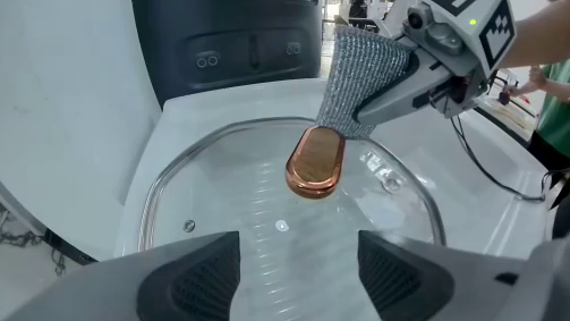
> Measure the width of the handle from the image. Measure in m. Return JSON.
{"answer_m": 0.038}
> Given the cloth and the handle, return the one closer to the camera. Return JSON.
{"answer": "handle"}
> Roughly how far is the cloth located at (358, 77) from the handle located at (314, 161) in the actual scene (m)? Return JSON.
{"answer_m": 0.097}
